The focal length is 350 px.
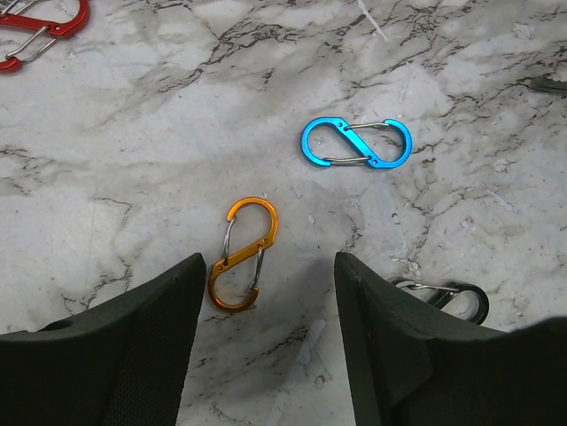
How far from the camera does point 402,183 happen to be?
164 millimetres

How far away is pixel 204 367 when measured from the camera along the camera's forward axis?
0.503 feet

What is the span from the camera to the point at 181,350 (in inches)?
4.42

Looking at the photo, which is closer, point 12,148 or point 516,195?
point 12,148

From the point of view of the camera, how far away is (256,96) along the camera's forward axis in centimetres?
15.5

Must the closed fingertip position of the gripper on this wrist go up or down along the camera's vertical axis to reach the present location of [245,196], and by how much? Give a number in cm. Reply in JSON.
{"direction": "up", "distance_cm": 2.8}

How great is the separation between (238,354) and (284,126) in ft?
0.342

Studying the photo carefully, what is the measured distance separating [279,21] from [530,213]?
0.153 metres

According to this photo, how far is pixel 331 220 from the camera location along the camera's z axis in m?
0.160

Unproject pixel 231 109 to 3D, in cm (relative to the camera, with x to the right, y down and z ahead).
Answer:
(-2.4, -4.8, 15.4)

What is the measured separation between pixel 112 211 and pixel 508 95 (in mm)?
194

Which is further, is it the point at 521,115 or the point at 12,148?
the point at 521,115

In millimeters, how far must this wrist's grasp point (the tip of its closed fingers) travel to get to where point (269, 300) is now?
20

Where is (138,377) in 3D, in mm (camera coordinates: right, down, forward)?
(-34, 37, 80)

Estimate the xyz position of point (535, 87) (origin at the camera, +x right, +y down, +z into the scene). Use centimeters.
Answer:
(12.4, -6.5, 17.1)

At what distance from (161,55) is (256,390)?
0.154 m

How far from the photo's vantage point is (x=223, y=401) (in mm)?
154

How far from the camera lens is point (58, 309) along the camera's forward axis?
146 millimetres

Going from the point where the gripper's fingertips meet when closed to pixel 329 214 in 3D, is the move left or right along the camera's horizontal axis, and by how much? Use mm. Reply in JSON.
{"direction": "right", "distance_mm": 27}

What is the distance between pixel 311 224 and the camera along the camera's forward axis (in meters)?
0.159

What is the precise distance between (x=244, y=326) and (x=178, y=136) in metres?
0.089

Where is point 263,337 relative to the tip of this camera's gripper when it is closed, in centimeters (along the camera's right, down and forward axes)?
(-0.3, 3.5, 0.7)

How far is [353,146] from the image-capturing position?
0.516 ft

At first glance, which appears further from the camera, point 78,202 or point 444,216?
point 444,216
